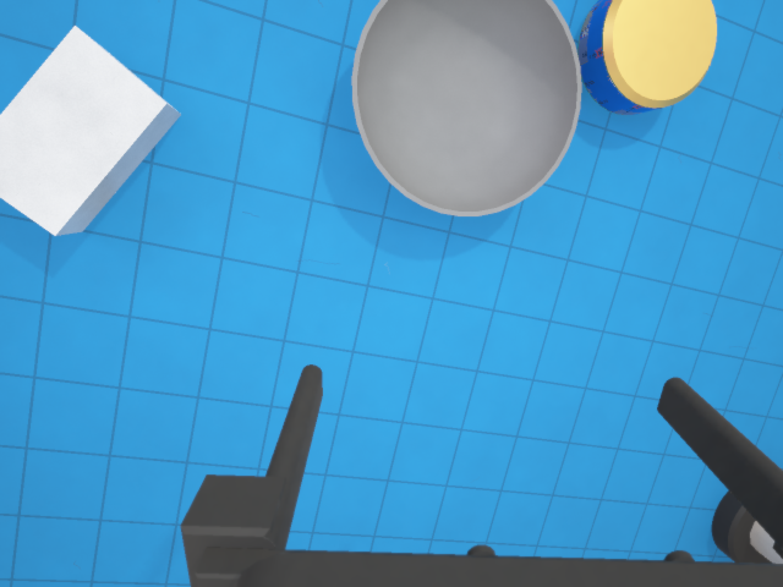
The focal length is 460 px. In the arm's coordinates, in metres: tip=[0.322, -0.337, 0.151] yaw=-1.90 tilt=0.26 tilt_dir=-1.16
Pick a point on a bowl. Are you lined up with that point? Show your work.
Bowl: pixel (466, 99)
Spot straight below the gripper: (383, 284)
Gap right in the image ~ 0.052 m
Gap up in the image ~ 0.127 m
Image right, in the arm's axes = (cos(yaw), sin(yaw)) = (cos(-1.90), sin(-1.90)) = (-0.323, -0.946)
Image up, in the arm's axes = (-sin(yaw), cos(yaw)) = (0.946, -0.323)
Move = gap right * image right + gap up * image up = 0.052 * (-0.323, -0.946) + 0.127 * (0.946, -0.323) = (0.103, -0.090) m
New position = tip + move = (0.322, -0.337) + (0.103, -0.090) = (0.425, -0.427) m
Distance to move = sqrt(0.103**2 + (-0.090)**2) = 0.137 m
Lined up (within 0.02 m)? 0.137 >= 0.02, so no
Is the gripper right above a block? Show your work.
Block: pixel (76, 135)
Spot straight below the gripper: (383, 284)
Gap right in the image ~ -0.173 m
Gap up in the image ~ 0.086 m
Image right, in the arm's axes = (cos(yaw), sin(yaw)) = (cos(-1.90), sin(-1.90)) = (-0.323, -0.946)
Image up, in the arm's axes = (-sin(yaw), cos(yaw)) = (0.946, -0.323)
Move = gap right * image right + gap up * image up = -0.173 * (-0.323, -0.946) + 0.086 * (0.946, -0.323) = (0.137, 0.136) m
New position = tip + move = (0.322, -0.337) + (0.137, 0.136) = (0.459, -0.201) m
Distance to move = sqrt(0.137**2 + 0.136**2) = 0.193 m
Lined up (within 0.02 m)? 0.193 >= 0.02, so no
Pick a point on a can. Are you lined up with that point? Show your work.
Can: pixel (645, 51)
Spot straight below the gripper: (383, 284)
Gap right in the image ~ 0.159 m
Gap up in the image ~ 0.158 m
Image right, in the arm's axes = (cos(yaw), sin(yaw)) = (cos(-1.90), sin(-1.90)) = (-0.323, -0.946)
Image up, in the arm's axes = (-sin(yaw), cos(yaw)) = (0.946, -0.323)
Move = gap right * image right + gap up * image up = 0.159 * (-0.323, -0.946) + 0.158 * (0.946, -0.323) = (0.098, -0.201) m
New position = tip + move = (0.322, -0.337) + (0.098, -0.201) = (0.420, -0.538) m
Distance to move = sqrt(0.098**2 + (-0.201)**2) = 0.224 m
Lined up (within 0.02 m)? 0.224 >= 0.02, so no
